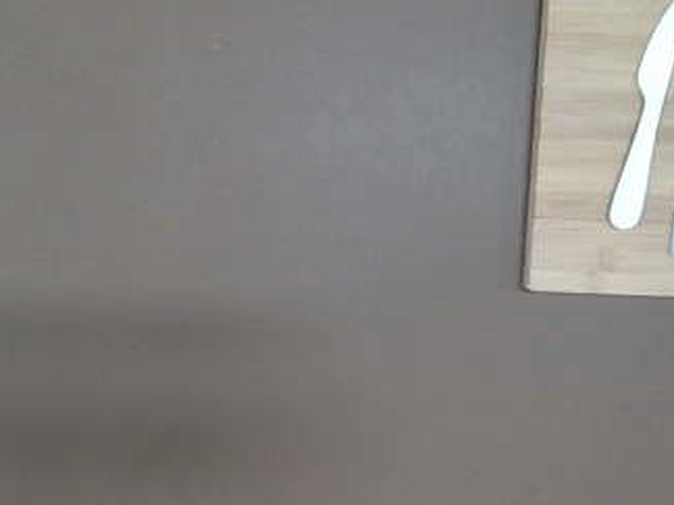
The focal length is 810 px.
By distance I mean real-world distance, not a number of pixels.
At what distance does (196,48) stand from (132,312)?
0.203 metres

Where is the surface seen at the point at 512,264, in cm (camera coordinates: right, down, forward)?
(13.3, 1.0, 62.3)

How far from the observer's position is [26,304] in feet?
1.989

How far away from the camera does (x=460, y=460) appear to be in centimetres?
62.8

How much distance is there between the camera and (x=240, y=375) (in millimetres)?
617

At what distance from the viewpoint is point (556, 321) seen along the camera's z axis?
62.6cm

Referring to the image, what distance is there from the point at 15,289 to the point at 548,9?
0.448 metres

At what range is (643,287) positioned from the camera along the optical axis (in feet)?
2.022

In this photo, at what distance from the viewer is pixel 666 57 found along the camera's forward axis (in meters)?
0.611

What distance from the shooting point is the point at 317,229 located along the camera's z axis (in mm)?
614

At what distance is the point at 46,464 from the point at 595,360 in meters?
0.438

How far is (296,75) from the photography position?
60.8 centimetres

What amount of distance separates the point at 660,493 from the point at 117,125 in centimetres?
51.1

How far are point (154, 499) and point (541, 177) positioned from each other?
0.387 metres

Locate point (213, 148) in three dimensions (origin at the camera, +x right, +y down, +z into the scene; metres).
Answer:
(-0.093, -0.077, 0.608)

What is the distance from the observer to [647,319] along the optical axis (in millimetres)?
629

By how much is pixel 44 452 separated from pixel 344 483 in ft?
0.779

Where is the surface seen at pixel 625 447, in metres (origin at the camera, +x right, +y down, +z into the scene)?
(0.227, 0.155, 0.634)
